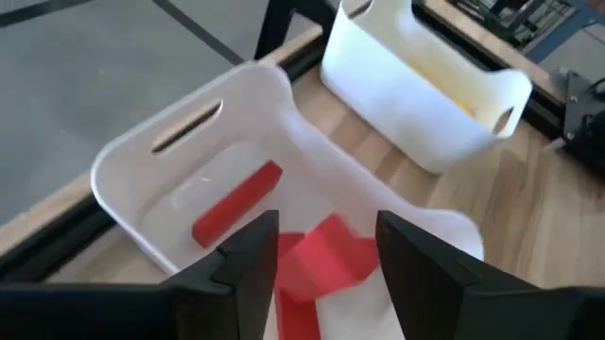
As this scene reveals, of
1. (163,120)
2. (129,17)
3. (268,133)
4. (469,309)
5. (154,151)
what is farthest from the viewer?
(129,17)

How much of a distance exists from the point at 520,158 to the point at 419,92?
0.721 ft

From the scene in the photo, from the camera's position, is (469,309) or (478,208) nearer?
(469,309)

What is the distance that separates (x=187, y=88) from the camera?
4.598 feet

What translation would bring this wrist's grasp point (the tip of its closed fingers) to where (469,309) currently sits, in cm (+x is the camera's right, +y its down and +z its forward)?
(2.1, 0.7, -5.2)

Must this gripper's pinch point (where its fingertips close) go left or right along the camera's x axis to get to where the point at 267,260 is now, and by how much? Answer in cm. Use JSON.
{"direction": "left", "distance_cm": 2.0}

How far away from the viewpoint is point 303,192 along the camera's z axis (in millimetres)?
258

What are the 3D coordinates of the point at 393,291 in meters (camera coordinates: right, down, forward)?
(0.027, 0.035, 0.091)

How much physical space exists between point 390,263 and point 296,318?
0.129 metres

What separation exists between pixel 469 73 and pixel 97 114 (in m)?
1.318

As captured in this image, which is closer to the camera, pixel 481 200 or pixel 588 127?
pixel 481 200

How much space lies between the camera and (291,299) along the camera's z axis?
0.202m

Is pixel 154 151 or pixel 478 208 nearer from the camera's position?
pixel 154 151

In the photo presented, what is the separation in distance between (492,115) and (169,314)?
1.267ft

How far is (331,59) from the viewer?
31.3 cm

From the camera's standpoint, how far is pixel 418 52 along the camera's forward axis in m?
0.380

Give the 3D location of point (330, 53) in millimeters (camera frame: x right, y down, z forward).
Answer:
(26, -122, 311)

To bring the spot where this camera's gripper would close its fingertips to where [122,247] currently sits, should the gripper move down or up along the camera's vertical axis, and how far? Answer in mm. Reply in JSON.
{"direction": "down", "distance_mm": 31}

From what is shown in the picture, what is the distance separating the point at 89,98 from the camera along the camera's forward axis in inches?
48.08

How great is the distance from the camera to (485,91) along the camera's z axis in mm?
354

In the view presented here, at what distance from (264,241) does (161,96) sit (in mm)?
1437

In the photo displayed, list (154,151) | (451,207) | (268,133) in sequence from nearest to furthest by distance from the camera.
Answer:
(154,151), (268,133), (451,207)

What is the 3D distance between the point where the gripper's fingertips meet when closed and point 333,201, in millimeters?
150

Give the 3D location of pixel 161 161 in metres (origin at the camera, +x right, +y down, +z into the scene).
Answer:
(-0.090, -0.007, 0.192)

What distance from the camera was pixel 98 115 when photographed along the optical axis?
1.195m

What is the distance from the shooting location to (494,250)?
0.300m

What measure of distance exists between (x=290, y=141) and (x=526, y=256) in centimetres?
26.8
